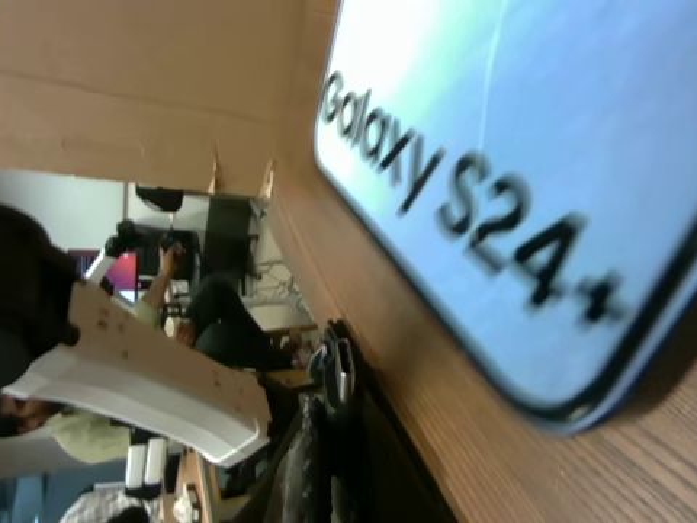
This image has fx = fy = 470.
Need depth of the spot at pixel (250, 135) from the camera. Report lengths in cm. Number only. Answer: 88
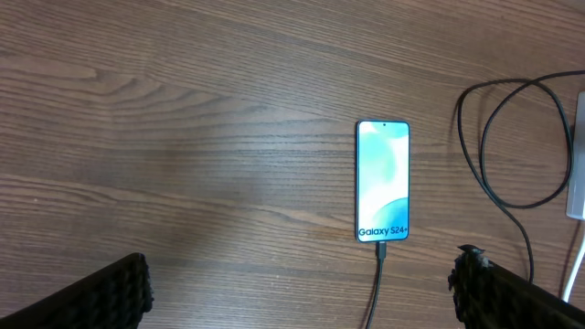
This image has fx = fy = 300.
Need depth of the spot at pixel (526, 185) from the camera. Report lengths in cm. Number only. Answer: 46
